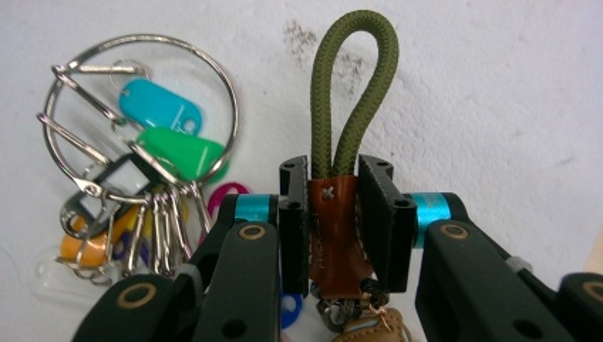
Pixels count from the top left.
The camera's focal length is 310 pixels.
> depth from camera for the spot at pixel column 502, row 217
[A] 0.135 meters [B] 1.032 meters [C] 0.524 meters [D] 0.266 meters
A
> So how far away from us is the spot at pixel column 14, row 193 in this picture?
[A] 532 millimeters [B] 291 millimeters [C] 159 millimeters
C
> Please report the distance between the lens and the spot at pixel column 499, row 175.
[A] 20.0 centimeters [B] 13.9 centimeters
B
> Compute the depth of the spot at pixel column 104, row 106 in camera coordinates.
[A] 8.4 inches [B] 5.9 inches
B
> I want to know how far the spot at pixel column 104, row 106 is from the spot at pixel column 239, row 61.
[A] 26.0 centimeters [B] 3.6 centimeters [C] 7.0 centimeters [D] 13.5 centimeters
C
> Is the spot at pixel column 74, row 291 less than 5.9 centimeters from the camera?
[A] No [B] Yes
A
